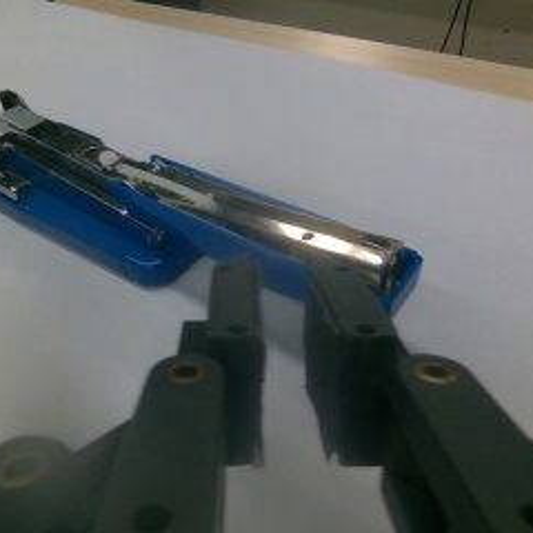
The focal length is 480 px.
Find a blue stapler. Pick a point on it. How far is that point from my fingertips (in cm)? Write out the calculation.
Where the fingertips would meet: at (275, 294), depth ≈ 11.2 cm
Blue stapler: at (147, 216), depth ≈ 18.0 cm
Ahead = object depth - fingertip depth = 18.0 - 11.2 = 6.8 cm
Right of the fingertips ≈ -4.2 cm
Down from the fingertips ≈ -2.5 cm
Straight-line distance = sqrt(ahead^2 + right^2 + down^2) = sqrt(6.8^2 + (-4.2)^2 + (-2.5)^2) = 8.4 cm
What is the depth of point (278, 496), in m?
0.127
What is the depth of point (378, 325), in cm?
7.5
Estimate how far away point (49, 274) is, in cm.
19.5
